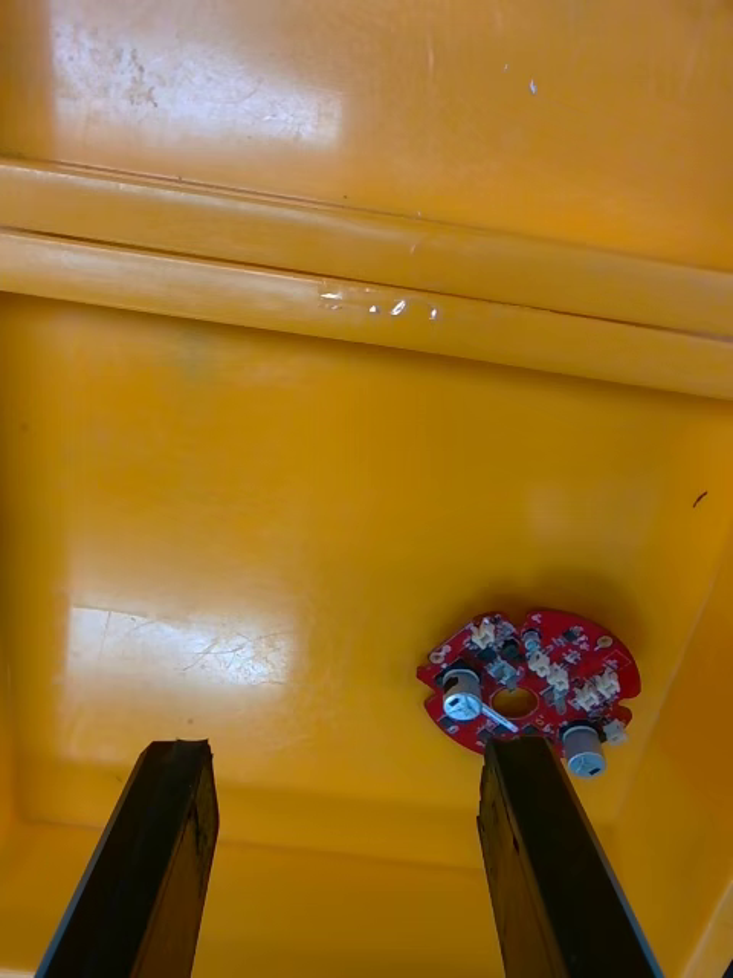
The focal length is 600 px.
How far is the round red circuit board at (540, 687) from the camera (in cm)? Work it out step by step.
Actual size ≈ 9.1 cm
Opposite edges: (427, 661), (627, 708)
Apparent size = √((627 − 427)² + (708 − 661)²) = 205 px
Depth = focal length × actual size ÷ apparent size = 600 × 9.1 ÷ 205 = 26.6 cm
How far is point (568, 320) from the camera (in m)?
0.152
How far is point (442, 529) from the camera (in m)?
0.244
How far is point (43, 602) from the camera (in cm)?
25.7
